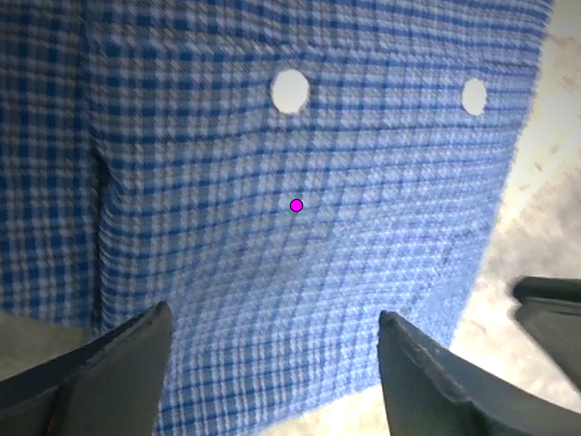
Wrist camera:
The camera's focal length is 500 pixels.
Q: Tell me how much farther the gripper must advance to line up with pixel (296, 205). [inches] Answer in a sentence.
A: The along-axis distance from the fingertips to pixel (296, 205) works out to 1.8 inches.
